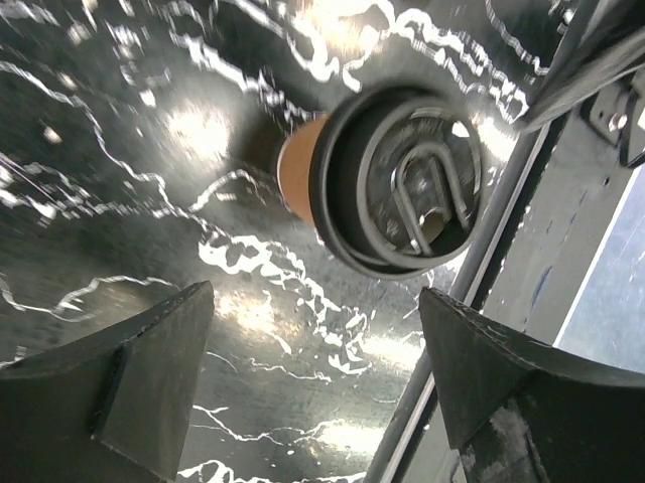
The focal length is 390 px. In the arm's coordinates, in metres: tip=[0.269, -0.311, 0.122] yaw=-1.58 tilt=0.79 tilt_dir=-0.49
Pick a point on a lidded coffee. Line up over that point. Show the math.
Lidded coffee: pixel (395, 192)
Spot straight below the gripper: (247, 246)
Gap right in the image: about 0.034 m
Gap up in the image: about 0.038 m
Image right, in the arm's axes = (cos(yaw), sin(yaw)) = (cos(-1.58), sin(-1.58)) = (-0.009, -1.000)
Image up, in the arm's axes = (-sin(yaw), cos(yaw)) = (1.000, -0.009)
Move = gap right * image right + gap up * image up = 0.034 * (-0.009, -1.000) + 0.038 * (1.000, -0.009) = (0.038, -0.034) m
Goal = tip + move = (0.269, -0.311) + (0.038, -0.034) = (0.307, -0.345) m
Length of the move = sqrt(0.038^2 + (-0.034)^2) = 0.051 m
Lined up before the move (within 0.02 m)? 0.051 >= 0.02, so no
